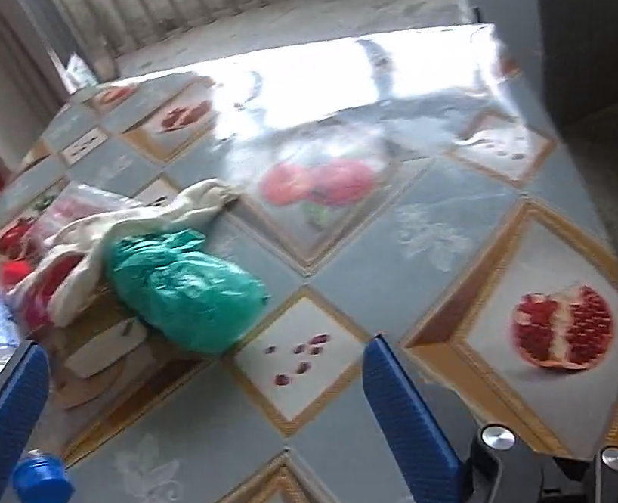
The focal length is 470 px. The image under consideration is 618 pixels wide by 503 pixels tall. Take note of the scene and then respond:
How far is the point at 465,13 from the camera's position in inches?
41.89

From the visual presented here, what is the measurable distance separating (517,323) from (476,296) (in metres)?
0.029

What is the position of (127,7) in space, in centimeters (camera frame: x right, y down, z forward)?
(-92.7, -132.7, 211.7)

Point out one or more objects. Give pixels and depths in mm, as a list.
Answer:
- green plastic bag (184, 289): 240 mm

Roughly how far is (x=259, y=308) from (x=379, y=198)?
11.8 centimetres

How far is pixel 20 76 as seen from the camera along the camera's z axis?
46.24 inches

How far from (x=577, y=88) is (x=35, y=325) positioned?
45.00 inches

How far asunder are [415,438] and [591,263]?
0.665ft

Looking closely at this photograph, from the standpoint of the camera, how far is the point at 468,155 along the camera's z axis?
1.042ft

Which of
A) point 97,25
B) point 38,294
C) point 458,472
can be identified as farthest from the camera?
point 97,25

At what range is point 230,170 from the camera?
1.256 ft

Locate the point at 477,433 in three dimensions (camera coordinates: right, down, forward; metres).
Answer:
(0.034, 0.035, 0.082)

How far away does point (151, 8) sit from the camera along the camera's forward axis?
2.139 metres

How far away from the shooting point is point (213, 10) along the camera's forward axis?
216.7 centimetres

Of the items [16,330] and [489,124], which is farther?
[489,124]

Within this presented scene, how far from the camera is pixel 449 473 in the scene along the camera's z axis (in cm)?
7.7

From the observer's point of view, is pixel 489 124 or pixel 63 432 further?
pixel 489 124

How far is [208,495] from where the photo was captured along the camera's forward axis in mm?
206
